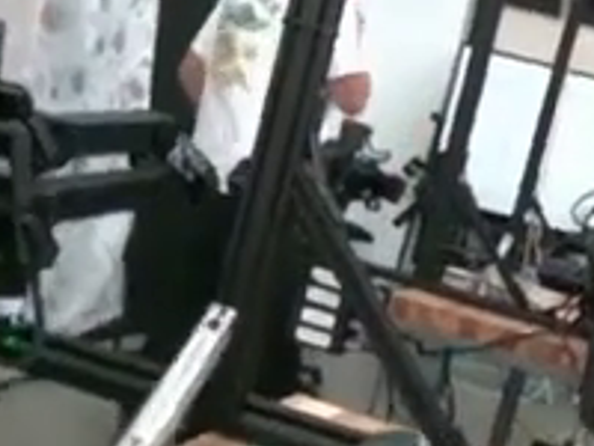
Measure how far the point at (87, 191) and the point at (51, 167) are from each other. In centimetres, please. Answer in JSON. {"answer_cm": 4.1}
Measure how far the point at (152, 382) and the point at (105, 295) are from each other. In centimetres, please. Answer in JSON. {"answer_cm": 262.9}
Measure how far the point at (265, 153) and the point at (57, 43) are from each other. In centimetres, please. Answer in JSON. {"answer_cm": 279.7}
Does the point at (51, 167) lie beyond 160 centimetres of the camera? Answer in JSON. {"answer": false}
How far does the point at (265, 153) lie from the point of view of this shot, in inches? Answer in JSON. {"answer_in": 33.7}
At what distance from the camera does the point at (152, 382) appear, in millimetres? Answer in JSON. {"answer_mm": 892}
